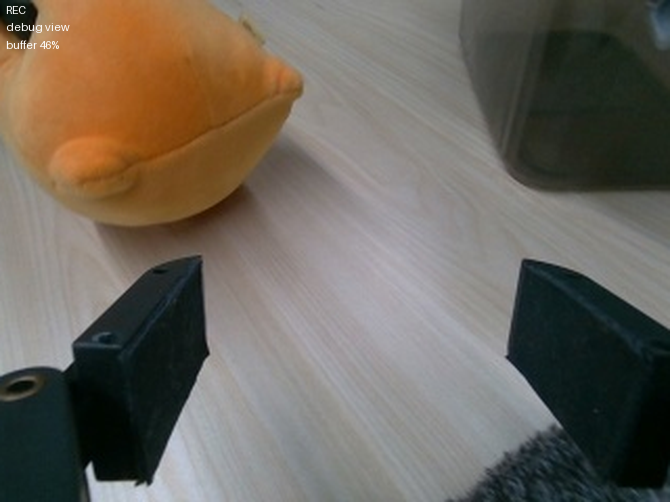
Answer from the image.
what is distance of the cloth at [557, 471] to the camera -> Close to 148 mm.
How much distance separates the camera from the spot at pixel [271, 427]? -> It's roughly 171 mm from the lens.
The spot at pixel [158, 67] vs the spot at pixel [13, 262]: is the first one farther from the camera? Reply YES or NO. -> NO.
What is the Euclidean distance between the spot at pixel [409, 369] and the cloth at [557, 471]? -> That's roughly 60 mm.
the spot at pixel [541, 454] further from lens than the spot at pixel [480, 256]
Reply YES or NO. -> NO.
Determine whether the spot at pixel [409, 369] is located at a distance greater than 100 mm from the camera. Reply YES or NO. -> YES.
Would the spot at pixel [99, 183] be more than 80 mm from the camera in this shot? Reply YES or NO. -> YES.
